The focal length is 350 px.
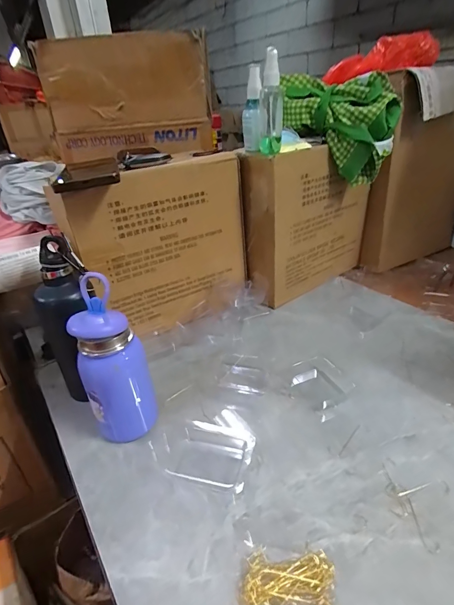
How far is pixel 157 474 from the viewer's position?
38.8 cm

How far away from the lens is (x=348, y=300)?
67.3cm

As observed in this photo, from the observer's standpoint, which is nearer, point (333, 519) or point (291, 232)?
point (333, 519)

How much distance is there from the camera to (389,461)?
14.96 inches

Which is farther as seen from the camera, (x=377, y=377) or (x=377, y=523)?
(x=377, y=377)

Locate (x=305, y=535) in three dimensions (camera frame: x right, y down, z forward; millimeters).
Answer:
(72, 215, 324)

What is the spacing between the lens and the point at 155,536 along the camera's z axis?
332 mm

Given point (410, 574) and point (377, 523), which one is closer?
point (410, 574)

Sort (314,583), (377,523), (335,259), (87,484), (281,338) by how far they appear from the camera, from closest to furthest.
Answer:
1. (314,583)
2. (377,523)
3. (87,484)
4. (281,338)
5. (335,259)

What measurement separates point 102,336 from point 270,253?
365mm

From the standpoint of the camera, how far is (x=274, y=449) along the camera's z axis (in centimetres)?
40.4

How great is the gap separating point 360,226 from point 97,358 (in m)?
0.62

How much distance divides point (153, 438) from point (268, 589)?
8.07 inches

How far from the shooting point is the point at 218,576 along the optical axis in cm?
30.0

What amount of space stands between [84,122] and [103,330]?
2.004 feet

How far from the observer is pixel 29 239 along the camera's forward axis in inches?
21.19

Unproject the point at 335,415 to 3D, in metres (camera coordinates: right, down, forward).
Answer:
(0.137, 0.143, 0.442)

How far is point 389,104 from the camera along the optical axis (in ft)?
1.79

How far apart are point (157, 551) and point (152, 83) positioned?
813 mm

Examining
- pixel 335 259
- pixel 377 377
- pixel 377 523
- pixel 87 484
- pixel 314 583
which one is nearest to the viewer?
pixel 314 583

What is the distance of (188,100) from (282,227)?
0.44 metres

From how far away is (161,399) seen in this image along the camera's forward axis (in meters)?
0.49

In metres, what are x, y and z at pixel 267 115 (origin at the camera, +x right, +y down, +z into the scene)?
(0.064, -0.297, 0.556)
